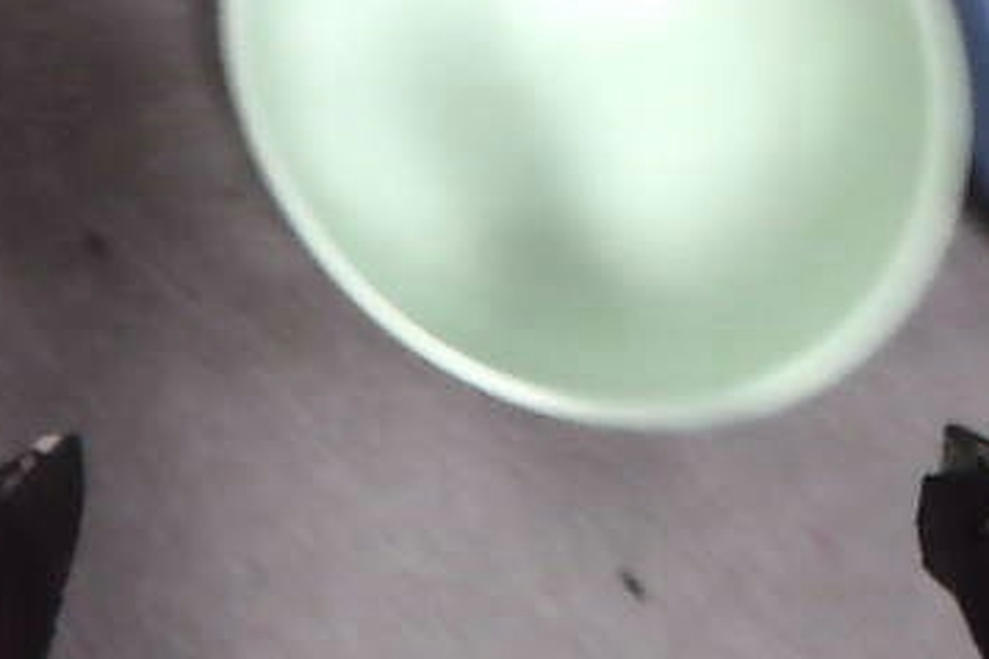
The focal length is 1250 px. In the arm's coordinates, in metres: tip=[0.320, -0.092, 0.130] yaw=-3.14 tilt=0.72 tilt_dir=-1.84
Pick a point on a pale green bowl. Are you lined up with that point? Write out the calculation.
Pale green bowl: pixel (591, 40)
Where the gripper would land, going straight down: (371, 560)
Offset right in the picture ≈ 0.043 m
Offset up in the picture ≈ 0.112 m
Picture right, in the arm's axes = (cos(yaw), sin(yaw)) = (cos(-3.14), sin(-3.14)) = (-1.000, -0.002)
Picture up, in the arm's axes = (-sin(yaw), cos(yaw)) = (0.002, -1.000)
Move = offset right × picture right + offset up × picture up = 0.043 × (-1.000, -0.002) + 0.112 × (0.002, -1.000) = (-0.043, -0.112) m
Goal = tip + move = (0.320, -0.092) + (-0.043, -0.112) = (0.277, -0.204) m
Length of the move = √((-0.043)² + (-0.112)²) = 0.120 m
Lined up (within 0.02 m)? 0.120 ≥ 0.02, so no
